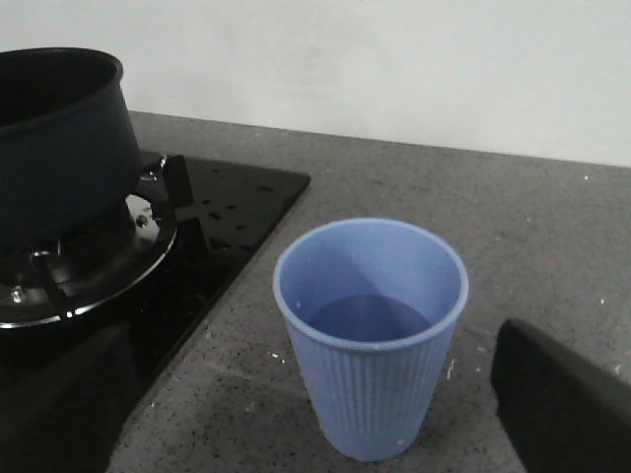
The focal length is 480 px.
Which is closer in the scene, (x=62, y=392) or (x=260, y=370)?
(x=62, y=392)

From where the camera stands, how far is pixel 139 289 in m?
0.354

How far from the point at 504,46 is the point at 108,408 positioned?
1.507 feet

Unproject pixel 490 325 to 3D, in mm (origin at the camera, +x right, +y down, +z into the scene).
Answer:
(115, 67, 326)

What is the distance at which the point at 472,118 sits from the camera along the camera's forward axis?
0.503 m

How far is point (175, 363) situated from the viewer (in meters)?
0.311

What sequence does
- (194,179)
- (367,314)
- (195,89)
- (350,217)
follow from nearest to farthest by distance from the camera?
(367,314) < (350,217) < (194,179) < (195,89)

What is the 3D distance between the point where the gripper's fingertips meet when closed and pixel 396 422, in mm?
125

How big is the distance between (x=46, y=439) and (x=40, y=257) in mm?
281

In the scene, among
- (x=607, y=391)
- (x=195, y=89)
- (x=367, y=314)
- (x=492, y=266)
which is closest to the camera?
(x=607, y=391)

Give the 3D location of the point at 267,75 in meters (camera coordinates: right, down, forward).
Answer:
(-0.060, -0.173, 0.556)

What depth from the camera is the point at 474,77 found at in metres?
0.477

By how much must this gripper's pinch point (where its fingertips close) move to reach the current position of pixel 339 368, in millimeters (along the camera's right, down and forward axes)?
(7, 25, 76)

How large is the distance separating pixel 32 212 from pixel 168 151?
26.7 cm

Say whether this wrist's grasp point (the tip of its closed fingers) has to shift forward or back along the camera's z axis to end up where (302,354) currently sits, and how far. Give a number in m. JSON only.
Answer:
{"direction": "forward", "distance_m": 0.090}

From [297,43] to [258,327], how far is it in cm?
32.6

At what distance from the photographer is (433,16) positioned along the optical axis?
0.458 m

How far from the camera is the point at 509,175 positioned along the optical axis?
47.4cm

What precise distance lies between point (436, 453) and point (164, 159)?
285 millimetres

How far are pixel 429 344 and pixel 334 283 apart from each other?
2.91 inches

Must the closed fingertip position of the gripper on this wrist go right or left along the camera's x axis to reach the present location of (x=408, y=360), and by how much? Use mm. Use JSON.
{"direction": "right", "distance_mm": 34}

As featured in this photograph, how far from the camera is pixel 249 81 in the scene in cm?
56.9

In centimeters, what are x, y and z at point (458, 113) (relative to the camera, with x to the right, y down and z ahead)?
(14.5, -11.7, 50.4)

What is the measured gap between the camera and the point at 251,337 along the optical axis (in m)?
0.326

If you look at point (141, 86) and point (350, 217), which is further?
point (141, 86)

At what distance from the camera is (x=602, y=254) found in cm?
37.9

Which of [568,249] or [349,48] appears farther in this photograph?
[349,48]
